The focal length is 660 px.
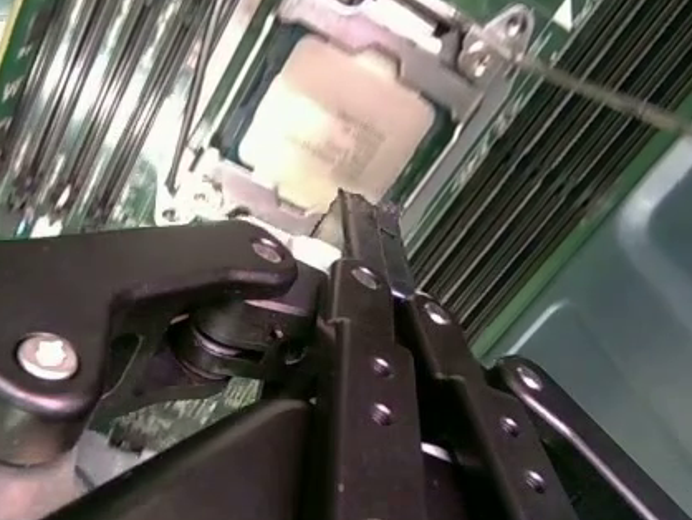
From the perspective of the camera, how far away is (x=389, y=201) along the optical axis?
192 millimetres

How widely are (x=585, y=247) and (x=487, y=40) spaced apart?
0.077m

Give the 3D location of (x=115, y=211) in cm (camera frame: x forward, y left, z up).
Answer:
(18.9, 6.8, 1.4)

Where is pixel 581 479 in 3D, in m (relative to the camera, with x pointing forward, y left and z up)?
(0.106, -0.038, -0.035)

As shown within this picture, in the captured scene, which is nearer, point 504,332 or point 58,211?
point 58,211

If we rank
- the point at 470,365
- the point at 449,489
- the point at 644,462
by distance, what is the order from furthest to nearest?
the point at 644,462, the point at 470,365, the point at 449,489

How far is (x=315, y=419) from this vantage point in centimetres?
8.6

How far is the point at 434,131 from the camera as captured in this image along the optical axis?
183 millimetres

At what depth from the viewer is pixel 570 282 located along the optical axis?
0.701 ft

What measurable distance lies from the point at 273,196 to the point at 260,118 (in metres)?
0.023

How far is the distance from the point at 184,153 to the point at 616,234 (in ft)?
0.433

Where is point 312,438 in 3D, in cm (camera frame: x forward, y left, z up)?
(8.1, 0.4, -2.2)

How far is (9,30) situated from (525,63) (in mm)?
128

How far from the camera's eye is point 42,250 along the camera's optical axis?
0.082 m

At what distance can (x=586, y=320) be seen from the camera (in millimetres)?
202

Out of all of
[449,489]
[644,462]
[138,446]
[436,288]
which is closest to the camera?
[449,489]

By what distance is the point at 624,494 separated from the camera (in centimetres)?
10.1

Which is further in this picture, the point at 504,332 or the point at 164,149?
the point at 504,332

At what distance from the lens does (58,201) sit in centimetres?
17.9

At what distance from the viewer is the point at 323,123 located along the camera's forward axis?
17.5cm

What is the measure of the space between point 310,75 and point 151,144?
1.90 inches

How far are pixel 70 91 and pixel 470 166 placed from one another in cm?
11.3

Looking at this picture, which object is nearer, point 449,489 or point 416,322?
point 449,489
